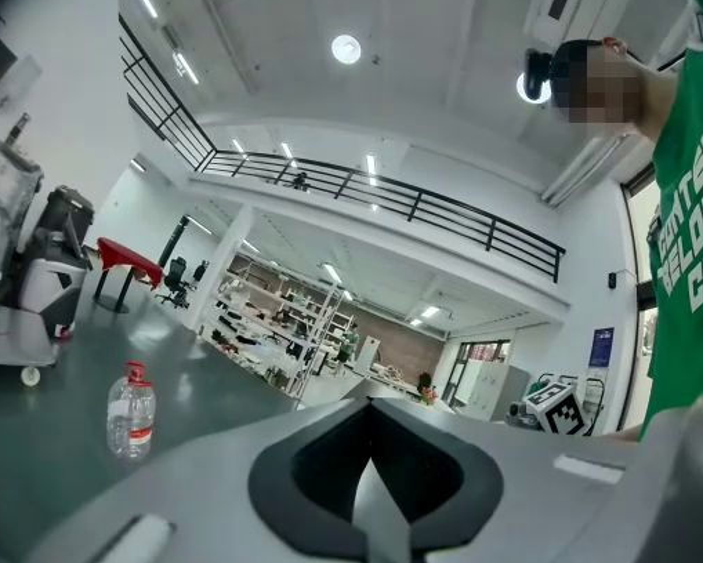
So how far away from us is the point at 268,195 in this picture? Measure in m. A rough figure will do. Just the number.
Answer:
3.5
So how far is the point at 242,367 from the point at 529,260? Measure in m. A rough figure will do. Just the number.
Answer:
4.9
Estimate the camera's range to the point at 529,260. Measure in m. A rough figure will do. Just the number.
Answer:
2.8
